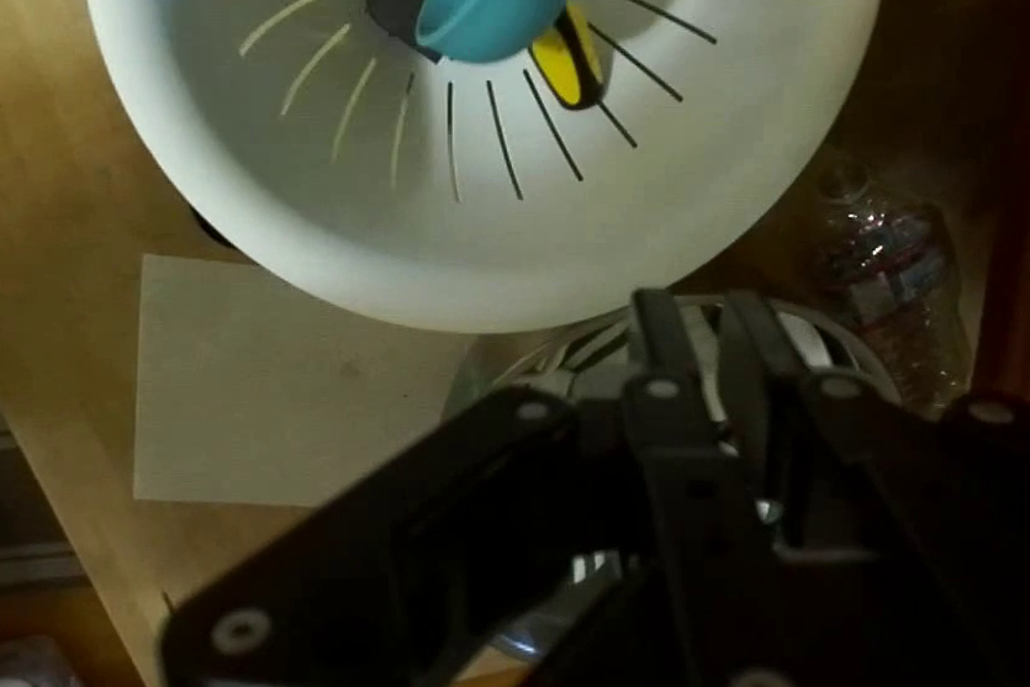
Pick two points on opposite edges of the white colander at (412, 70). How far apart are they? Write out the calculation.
Real span ≈ 26.3 cm
Edges: (110, 70), (855, 70)
Apparent span = 855 - 110 = 745 px
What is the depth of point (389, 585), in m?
0.09
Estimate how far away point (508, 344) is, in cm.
52.1
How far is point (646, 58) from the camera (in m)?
0.42
